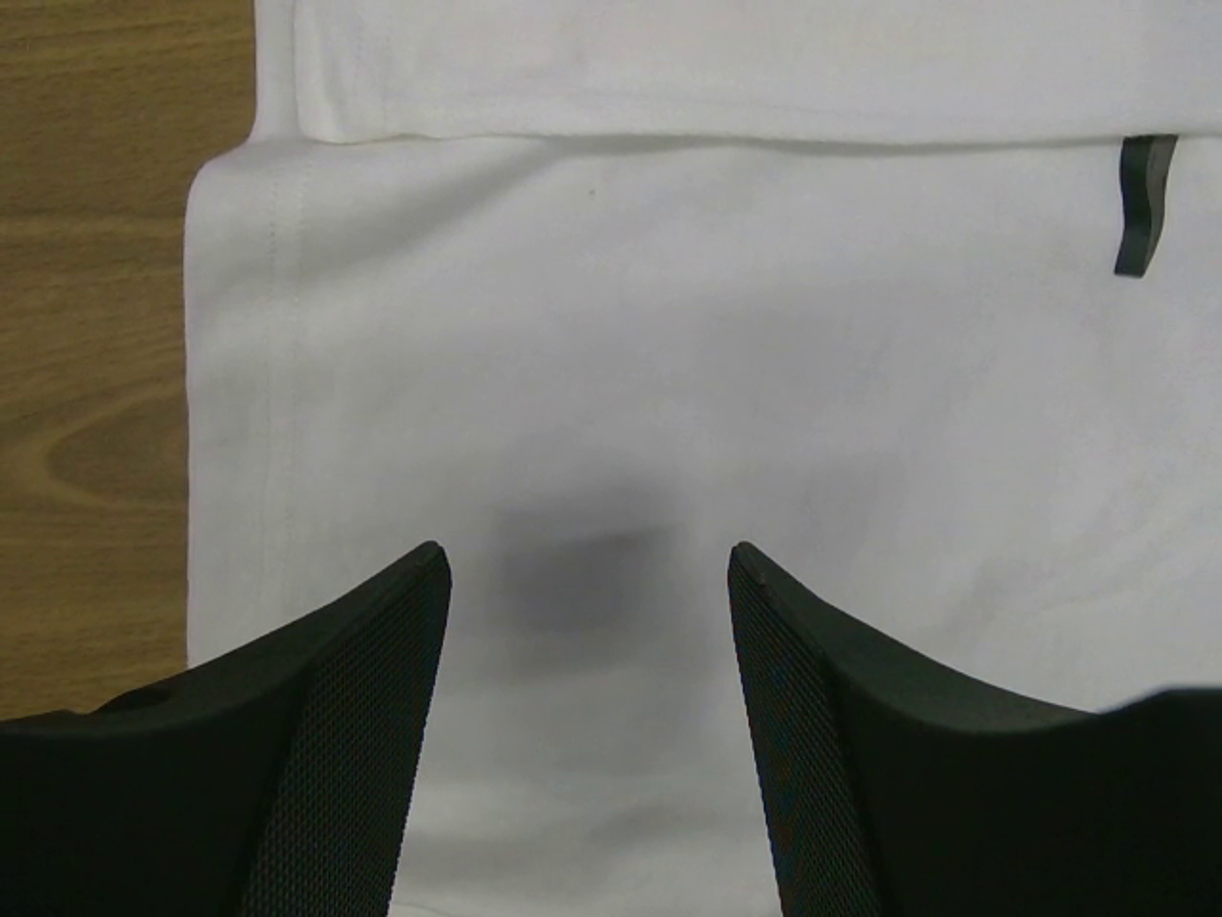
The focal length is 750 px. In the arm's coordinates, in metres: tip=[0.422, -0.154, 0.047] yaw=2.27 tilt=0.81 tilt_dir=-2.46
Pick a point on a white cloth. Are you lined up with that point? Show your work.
White cloth: pixel (617, 352)
Going straight down, the gripper lands at: (586, 538)
Error right in the picture ≈ 0.007 m
Error up in the picture ≈ 0.044 m
Picture right, in the arm's axes = (cos(yaw), sin(yaw)) = (cos(2.27), sin(2.27)) = (-0.644, 0.765)
Picture up, in the arm's axes = (-sin(yaw), cos(yaw)) = (-0.765, -0.644)
Move = error right × picture right + error up × picture up = 0.007 × (-0.644, 0.765) + 0.044 × (-0.765, -0.644) = (-0.038, -0.023) m
New position = tip + move = (0.422, -0.154) + (-0.038, -0.023) = (0.384, -0.177) m
Length of the move = √((-0.038)² + (-0.023)²) = 0.044 m
Lined up (within 0.02 m)? 0.044 ≥ 0.02, so no
